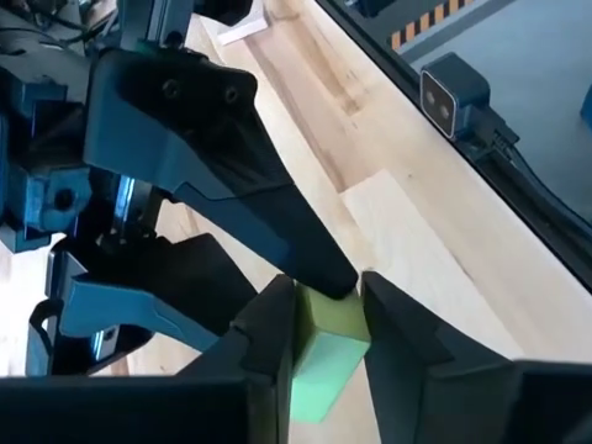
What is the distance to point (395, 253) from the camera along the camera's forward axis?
28.7 cm

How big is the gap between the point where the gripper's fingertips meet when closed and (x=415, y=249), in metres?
0.189

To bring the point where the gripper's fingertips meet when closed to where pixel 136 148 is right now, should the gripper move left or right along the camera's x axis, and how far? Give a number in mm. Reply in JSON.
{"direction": "left", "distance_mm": 49}

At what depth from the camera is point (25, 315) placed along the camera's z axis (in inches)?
15.35

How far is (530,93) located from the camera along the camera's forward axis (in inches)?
47.31

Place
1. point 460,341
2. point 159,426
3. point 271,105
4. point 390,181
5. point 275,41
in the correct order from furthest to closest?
1. point 275,41
2. point 271,105
3. point 390,181
4. point 460,341
5. point 159,426

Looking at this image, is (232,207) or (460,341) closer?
(460,341)

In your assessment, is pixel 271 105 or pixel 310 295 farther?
pixel 271 105

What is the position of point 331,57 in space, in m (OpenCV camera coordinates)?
(0.035, -0.167, 0.407)

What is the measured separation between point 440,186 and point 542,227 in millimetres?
71

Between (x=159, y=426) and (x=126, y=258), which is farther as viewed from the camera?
(x=126, y=258)

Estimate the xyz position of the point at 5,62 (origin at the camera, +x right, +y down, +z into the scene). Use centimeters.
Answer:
(-8.1, -4.4, 10.8)

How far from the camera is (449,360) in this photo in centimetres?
6.3

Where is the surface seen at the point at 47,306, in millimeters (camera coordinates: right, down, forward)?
(-86, 29, 135)

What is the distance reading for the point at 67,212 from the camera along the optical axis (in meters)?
0.123

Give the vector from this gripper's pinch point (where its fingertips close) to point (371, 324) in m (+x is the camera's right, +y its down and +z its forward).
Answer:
(0.009, 0.003, -0.019)

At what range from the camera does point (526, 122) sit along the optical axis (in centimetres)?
114.9

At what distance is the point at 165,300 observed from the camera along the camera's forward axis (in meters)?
0.120

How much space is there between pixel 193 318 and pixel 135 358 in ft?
0.795

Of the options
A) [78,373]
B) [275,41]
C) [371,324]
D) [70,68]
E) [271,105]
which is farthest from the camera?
[275,41]

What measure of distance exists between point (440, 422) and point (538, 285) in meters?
0.224

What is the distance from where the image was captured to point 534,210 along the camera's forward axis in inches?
10.46

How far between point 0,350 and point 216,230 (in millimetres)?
250

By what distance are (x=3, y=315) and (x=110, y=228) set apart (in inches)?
14.60

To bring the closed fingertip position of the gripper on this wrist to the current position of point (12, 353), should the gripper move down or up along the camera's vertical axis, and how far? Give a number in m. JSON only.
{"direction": "down", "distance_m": 0.106}

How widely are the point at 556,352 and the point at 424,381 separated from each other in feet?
0.693

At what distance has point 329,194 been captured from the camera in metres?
0.330
